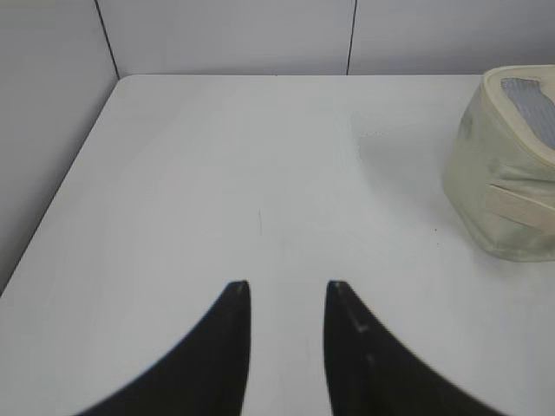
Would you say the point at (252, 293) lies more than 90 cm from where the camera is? No.
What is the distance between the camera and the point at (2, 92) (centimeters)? Roughly 46.0 cm.
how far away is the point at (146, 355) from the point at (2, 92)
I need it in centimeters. Roughly 32.0 cm.
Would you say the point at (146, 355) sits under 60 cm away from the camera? Yes.
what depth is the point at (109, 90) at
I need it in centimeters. Roughly 72.7 cm.
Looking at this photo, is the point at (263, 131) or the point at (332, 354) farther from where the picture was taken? The point at (263, 131).
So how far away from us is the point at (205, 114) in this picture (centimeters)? Roughly 64.3 cm.
